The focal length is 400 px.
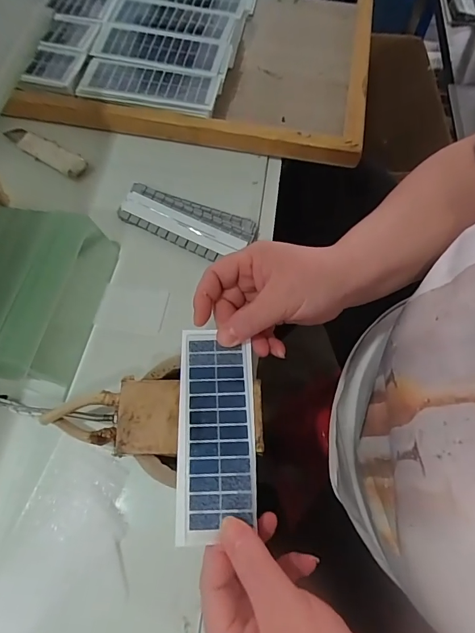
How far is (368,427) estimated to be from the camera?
0.34 metres

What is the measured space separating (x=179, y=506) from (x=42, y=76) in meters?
0.45

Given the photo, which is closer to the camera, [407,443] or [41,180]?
[407,443]

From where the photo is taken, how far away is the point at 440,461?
238 mm

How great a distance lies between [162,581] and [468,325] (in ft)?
0.85

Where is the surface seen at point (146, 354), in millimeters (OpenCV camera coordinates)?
(-78, 32, 345)

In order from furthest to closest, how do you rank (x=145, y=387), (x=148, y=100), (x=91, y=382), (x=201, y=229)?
(x=148, y=100), (x=201, y=229), (x=91, y=382), (x=145, y=387)

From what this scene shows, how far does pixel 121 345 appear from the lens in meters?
0.35

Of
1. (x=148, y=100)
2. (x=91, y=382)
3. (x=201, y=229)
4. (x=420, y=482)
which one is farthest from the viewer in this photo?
(x=148, y=100)

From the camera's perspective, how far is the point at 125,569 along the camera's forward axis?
0.27m

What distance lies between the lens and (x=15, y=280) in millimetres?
359

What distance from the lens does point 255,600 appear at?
8.60 inches

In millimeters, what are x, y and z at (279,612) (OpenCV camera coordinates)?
(23, 158, 214)

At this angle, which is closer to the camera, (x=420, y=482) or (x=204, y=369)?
(x=420, y=482)

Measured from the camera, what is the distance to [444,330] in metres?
0.26

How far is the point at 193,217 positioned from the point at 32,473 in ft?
0.84

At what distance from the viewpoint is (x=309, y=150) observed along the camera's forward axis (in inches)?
16.64

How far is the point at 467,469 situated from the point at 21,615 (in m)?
0.29

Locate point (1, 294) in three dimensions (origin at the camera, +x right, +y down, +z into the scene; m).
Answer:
(-0.209, -0.020, 0.356)

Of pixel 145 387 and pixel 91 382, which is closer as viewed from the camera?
pixel 145 387

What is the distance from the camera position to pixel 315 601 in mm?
220

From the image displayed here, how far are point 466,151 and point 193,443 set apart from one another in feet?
1.11

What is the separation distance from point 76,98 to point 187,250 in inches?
8.55
